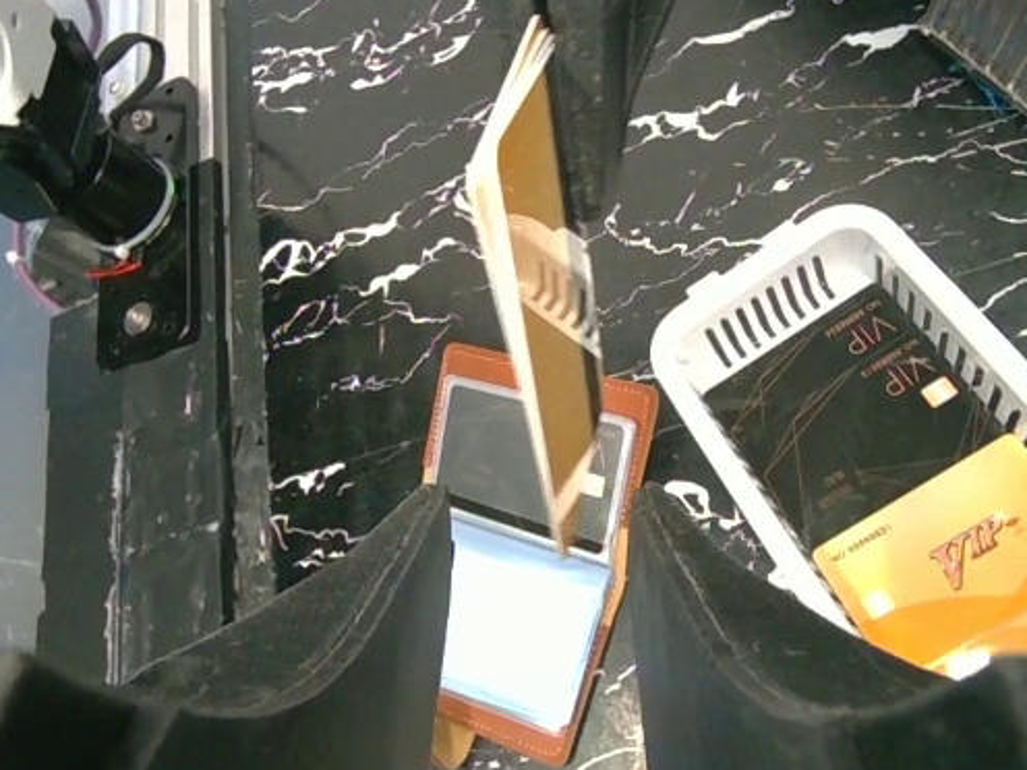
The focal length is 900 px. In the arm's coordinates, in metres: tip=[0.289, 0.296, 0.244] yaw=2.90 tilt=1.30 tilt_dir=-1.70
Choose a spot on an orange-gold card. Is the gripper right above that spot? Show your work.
Orange-gold card: pixel (982, 570)
Where the gripper would land: (744, 649)
Error right in the image ≈ 0.087 m
Error up in the image ≈ 0.020 m
Image right, in the arm's axes = (cos(yaw), sin(yaw)) = (cos(2.90), sin(2.90)) = (-0.971, 0.239)
Image up, in the arm's axes = (-sin(yaw), cos(yaw)) = (-0.239, -0.971)
Move = error right × image right + error up × image up = 0.087 × (-0.971, 0.239) + 0.020 × (-0.239, -0.971) = (-0.089, 0.001) m
Goal = tip + move = (0.289, 0.296) + (-0.089, 0.001) = (0.200, 0.297) m
Distance to move = √((-0.089)² + 0.001²) = 0.089 m
Lined up (within 0.02 m)? 0.089 ≥ 0.02, so no
